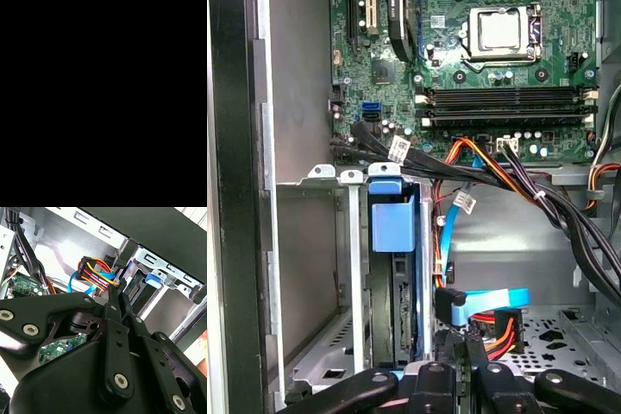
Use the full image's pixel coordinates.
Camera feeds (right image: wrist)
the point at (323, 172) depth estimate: 18.8 cm.
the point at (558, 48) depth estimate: 30.3 cm.
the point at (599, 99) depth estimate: 30.7 cm.
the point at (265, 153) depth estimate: 18.0 cm.
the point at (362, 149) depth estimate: 27.6 cm.
